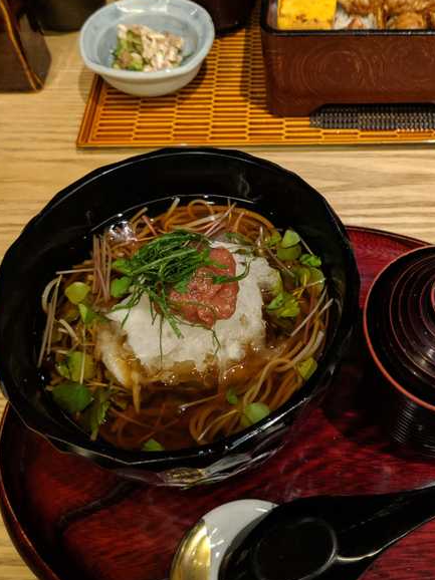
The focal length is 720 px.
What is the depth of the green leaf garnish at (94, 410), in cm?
36.4
